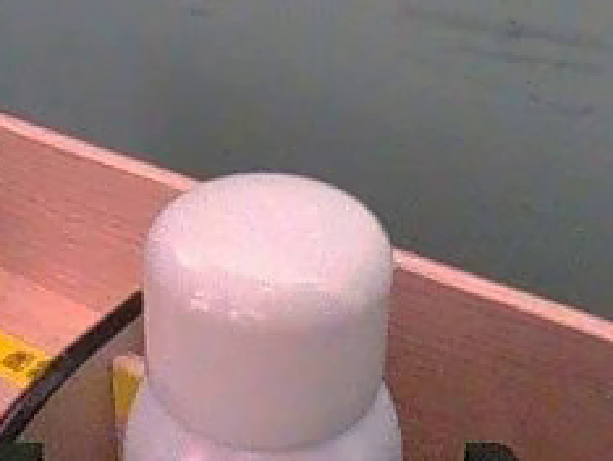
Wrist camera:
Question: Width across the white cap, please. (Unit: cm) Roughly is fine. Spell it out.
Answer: Three centimetres

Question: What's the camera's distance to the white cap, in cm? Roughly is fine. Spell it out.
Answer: Fourteen centimetres

